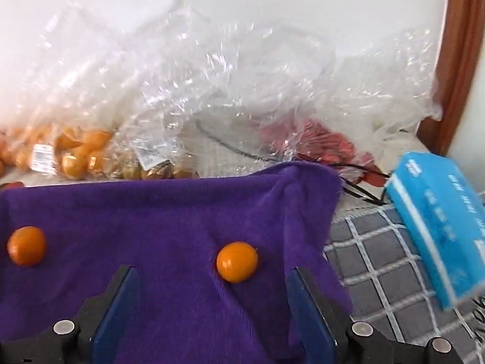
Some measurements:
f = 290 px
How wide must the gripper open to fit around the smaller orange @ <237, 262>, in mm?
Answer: 34 mm wide.
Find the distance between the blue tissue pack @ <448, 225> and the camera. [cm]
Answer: About 19 cm from the camera.
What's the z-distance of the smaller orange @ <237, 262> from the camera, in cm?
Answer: Close to 22 cm.
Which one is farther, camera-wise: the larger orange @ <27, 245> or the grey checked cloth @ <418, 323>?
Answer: I'd go with the larger orange.
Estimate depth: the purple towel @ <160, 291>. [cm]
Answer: Around 23 cm.
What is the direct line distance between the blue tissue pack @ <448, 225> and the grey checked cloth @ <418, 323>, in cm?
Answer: 9 cm
